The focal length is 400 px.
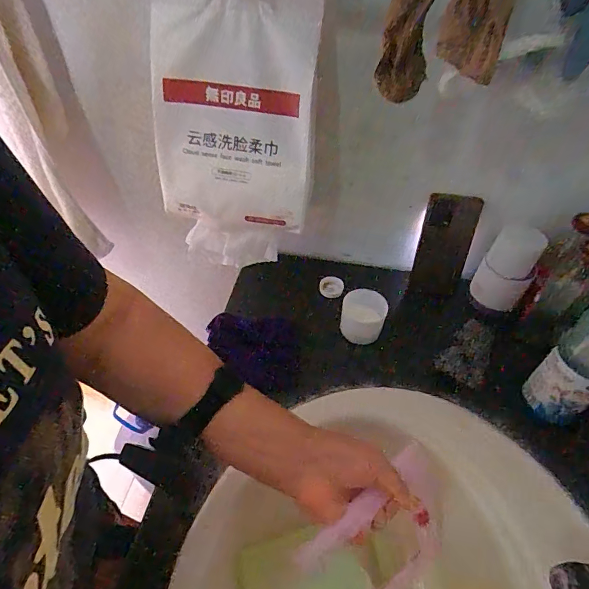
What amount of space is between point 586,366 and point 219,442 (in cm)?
42.8

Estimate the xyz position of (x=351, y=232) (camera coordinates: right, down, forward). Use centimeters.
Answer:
(9.9, -10.9, 69.8)

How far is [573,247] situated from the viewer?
0.568m

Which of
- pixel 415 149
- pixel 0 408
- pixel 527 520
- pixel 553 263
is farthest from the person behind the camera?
pixel 553 263

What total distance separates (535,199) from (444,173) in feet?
0.456

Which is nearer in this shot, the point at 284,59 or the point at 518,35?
the point at 518,35

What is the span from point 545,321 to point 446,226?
19.9cm

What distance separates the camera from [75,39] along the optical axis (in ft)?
1.730

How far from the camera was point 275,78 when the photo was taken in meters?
0.473

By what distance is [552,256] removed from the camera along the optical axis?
0.584 metres

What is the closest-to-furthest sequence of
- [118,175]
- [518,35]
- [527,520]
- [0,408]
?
[0,408] → [518,35] → [527,520] → [118,175]

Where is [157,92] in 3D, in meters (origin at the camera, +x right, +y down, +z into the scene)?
(-0.169, -0.249, 0.493)

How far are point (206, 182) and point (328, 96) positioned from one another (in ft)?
0.633

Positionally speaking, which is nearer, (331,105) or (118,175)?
(331,105)

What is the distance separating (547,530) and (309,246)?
0.515 meters

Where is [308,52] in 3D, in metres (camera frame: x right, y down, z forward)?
(0.015, -0.253, 0.416)

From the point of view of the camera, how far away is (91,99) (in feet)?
1.890

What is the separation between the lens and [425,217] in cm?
63.9

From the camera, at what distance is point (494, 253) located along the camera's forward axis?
635 mm

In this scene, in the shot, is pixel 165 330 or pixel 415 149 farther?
pixel 415 149

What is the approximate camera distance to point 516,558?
0.435 m

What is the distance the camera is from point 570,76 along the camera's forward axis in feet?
1.335

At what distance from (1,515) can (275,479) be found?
213 millimetres
